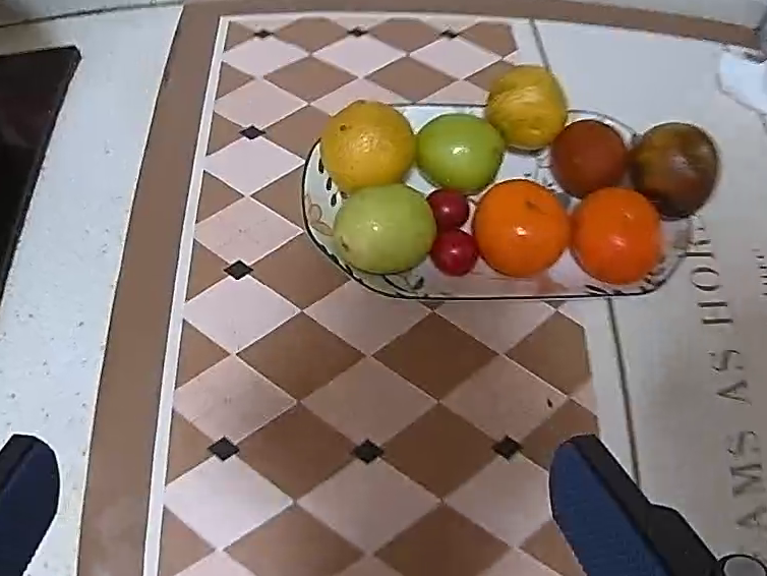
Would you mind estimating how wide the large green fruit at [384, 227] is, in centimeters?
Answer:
It's about 6.0 centimeters across.
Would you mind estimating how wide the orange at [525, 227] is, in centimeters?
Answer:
It's about 6.1 centimeters across.
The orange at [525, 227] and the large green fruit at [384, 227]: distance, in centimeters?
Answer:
Around 8.7 centimeters.
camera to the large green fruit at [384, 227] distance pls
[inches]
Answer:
Maybe 14.2 inches.
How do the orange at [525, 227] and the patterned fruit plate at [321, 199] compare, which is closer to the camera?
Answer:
The orange is the nearer one.
